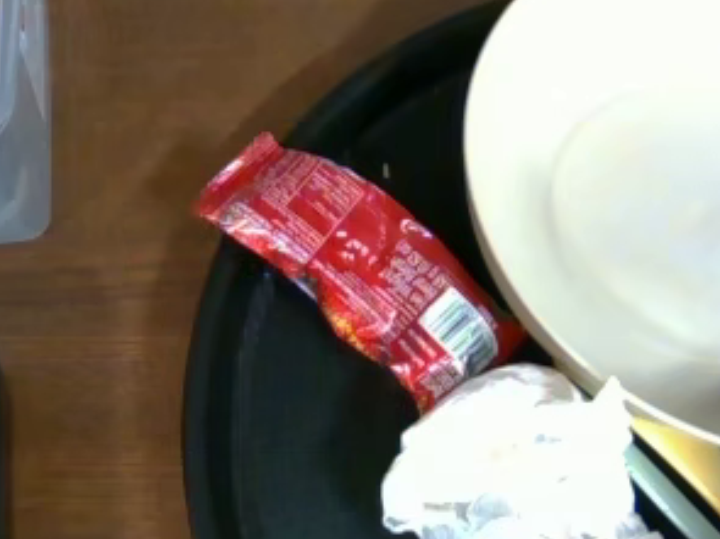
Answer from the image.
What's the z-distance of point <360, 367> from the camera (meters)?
0.295 meters from the camera.
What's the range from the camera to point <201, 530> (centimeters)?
The camera is 25.0 centimeters from point <201, 530>.
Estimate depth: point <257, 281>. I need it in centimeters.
About 29.3 centimeters.
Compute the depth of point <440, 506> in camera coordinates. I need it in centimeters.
Its depth is about 25.9 centimeters.
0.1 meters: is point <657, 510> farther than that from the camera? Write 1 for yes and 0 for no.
1
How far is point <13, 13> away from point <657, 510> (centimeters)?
26.4 centimeters or so.
